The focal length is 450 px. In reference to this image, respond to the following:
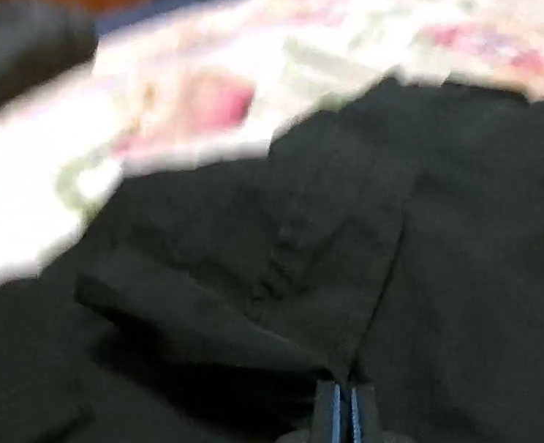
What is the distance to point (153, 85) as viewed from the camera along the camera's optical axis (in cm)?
39.9

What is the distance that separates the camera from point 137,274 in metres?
0.157

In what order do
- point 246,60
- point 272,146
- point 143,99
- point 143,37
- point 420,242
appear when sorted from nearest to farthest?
point 420,242
point 272,146
point 143,99
point 246,60
point 143,37

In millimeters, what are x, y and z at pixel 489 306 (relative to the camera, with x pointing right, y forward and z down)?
(83, 156, 32)

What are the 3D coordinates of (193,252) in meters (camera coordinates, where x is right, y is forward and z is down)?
(-0.031, 0.178, 0.012)

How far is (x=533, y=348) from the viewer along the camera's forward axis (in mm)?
141

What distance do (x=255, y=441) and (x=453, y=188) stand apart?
160mm

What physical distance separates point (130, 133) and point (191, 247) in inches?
7.28

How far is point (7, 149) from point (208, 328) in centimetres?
28.4

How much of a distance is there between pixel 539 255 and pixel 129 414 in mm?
186

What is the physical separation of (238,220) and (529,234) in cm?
13.8

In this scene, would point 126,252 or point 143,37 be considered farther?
point 143,37

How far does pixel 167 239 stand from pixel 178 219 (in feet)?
0.037

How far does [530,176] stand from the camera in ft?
0.804

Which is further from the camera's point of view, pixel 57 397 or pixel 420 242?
pixel 420 242

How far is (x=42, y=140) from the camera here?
330 mm

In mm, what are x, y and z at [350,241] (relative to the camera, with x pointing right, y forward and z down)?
(31, 178, 8)

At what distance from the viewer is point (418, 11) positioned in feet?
2.127

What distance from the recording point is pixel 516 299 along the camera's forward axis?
6.29 inches

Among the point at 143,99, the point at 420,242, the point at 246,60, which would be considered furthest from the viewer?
the point at 246,60

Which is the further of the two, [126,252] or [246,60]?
[246,60]

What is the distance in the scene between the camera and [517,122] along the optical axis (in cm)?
29.1

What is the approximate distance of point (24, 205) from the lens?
0.860 ft
